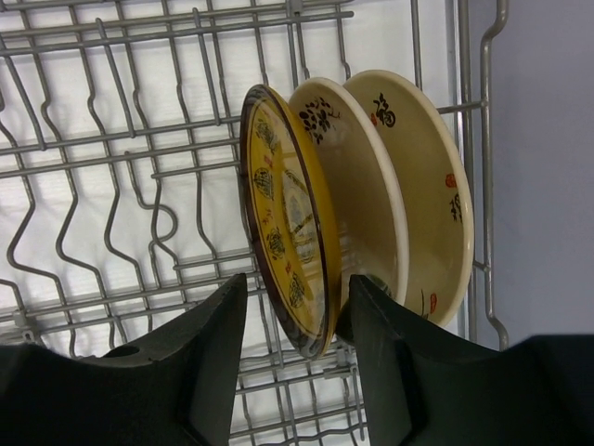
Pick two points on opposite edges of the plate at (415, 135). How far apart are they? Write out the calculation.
Real span ≈ 11.7 cm
Edges: (388, 71), (455, 312)
Apparent span = √((455 − 388)² + (312 − 71)²) = 250 px
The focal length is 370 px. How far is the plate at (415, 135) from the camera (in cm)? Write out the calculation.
Distance from the camera = focal length × real span / apparent span = 370 × 11.7 / 250 = 17.3 cm
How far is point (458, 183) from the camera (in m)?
0.147
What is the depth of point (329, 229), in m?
0.144
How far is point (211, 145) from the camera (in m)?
0.260
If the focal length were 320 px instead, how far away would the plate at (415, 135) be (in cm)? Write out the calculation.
Distance from the camera = focal length × real span / apparent span = 320 × 11.7 / 250 = 15.0 cm
